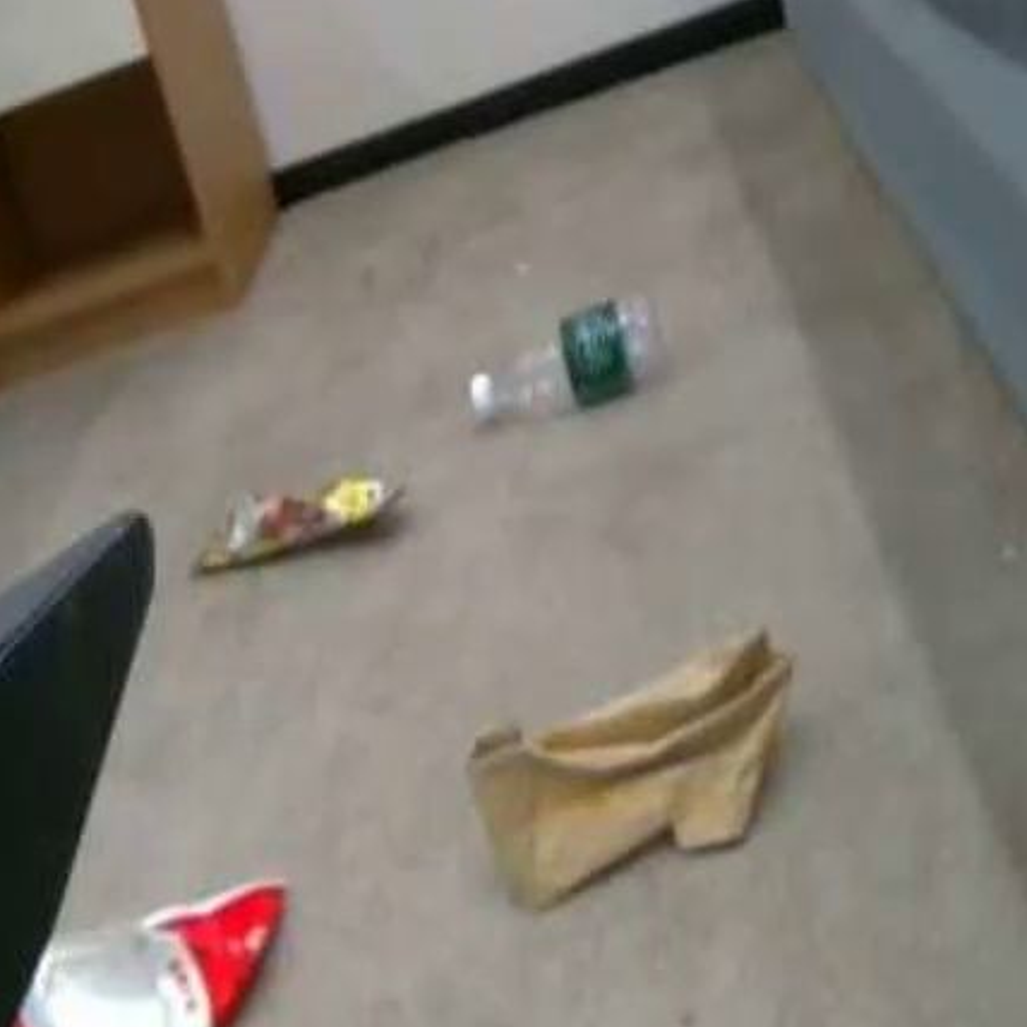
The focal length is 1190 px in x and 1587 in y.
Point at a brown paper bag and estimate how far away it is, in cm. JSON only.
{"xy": [634, 769], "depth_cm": 66.2}
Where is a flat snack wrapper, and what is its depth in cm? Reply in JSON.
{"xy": [296, 521], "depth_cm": 105.8}
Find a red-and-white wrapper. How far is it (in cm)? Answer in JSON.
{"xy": [137, 1006], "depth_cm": 65.7}
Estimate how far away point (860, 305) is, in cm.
106.9
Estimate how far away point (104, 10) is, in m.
1.472
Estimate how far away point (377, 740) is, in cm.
81.1
